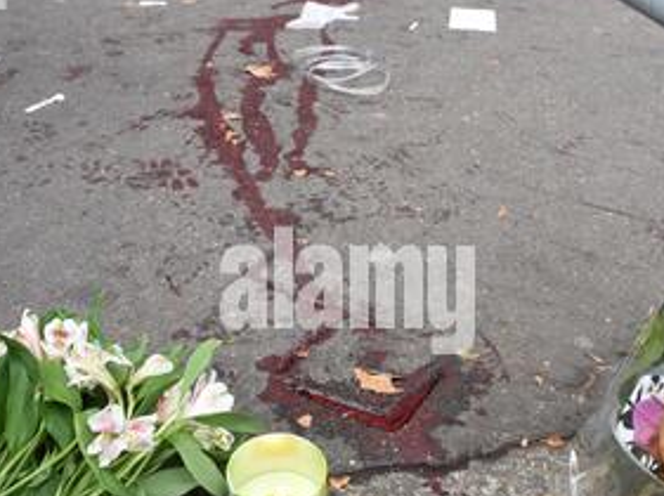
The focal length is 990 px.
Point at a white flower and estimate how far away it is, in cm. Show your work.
Position in the image: (197, 400)
Endpoints: (157, 409), (230, 393)
Apparent size = sqrt((230 - 157)**2 + (409 - 393)**2) = 75 px
Real size ~ 5.4 cm
Distance from the camera = focal length * real size / apparent size = 990 * 5.4 / 75 = 71.3 cm
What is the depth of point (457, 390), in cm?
82.7
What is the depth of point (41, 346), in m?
0.719
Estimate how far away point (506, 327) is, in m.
0.900
